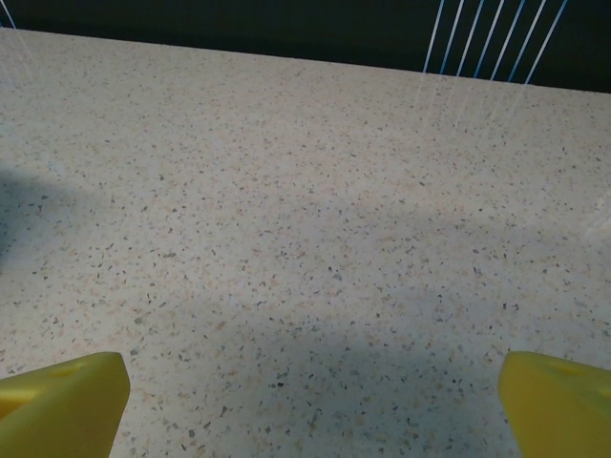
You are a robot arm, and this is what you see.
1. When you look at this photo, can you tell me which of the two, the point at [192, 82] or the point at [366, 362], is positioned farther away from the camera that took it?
point at [192, 82]
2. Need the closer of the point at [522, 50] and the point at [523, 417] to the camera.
point at [523, 417]
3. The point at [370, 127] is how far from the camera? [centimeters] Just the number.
32.4
